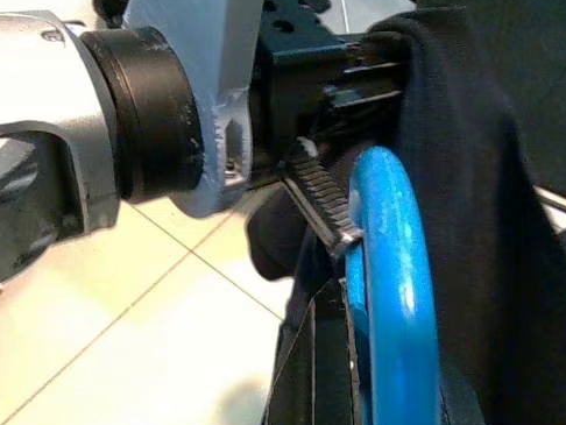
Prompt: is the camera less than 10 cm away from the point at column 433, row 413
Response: yes

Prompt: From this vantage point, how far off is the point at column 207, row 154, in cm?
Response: approximately 13.9 cm

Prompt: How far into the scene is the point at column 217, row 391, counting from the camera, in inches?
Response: approximately 35.7 in

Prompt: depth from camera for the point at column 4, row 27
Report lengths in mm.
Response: approximately 125 mm

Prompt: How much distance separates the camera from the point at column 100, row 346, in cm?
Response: approximately 97.3 cm

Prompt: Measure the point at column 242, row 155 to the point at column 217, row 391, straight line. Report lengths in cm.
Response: approximately 85.9 cm

